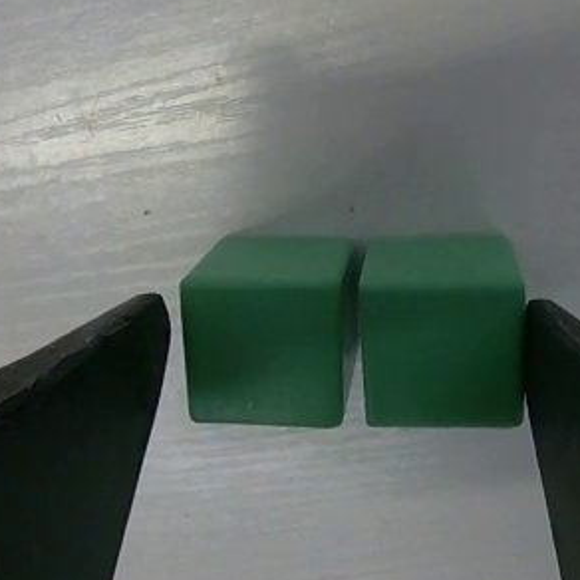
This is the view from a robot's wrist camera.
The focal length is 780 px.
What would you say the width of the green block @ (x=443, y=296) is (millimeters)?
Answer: 28mm.
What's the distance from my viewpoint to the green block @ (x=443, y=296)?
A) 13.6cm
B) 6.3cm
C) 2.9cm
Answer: A)
